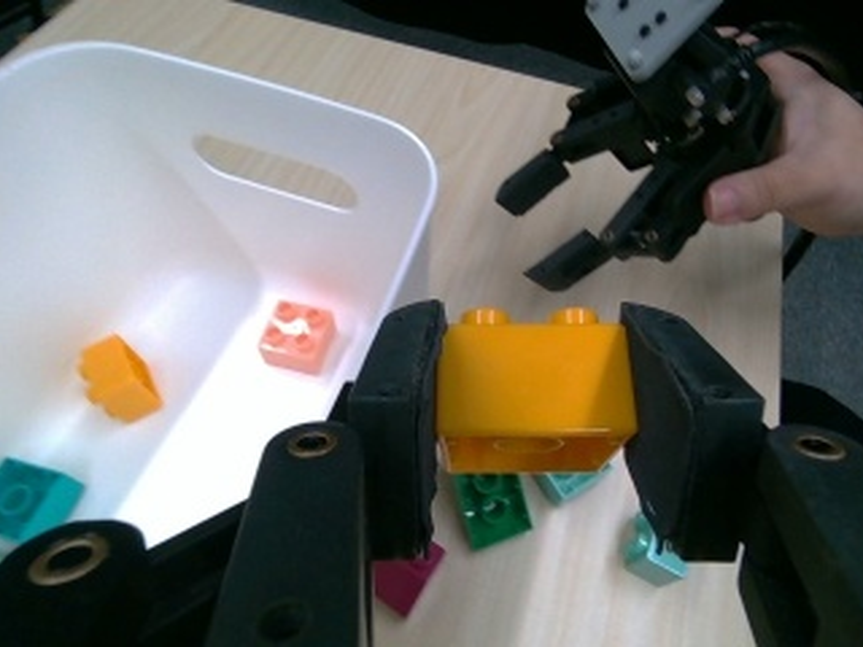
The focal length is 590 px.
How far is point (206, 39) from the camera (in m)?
0.481
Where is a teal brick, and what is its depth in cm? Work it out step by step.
Position in the image: (22, 505)
Edges: (11, 540), (33, 465)
Size in the image = √((33 - 11)² + (540 - 465)²) = 78 px
Actual size ≈ 3.3 cm
Depth = focal length × actual size / size in the image = 590 × 3.3 / 78 = 25.0 cm
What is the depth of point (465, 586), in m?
0.281
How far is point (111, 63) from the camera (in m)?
0.242
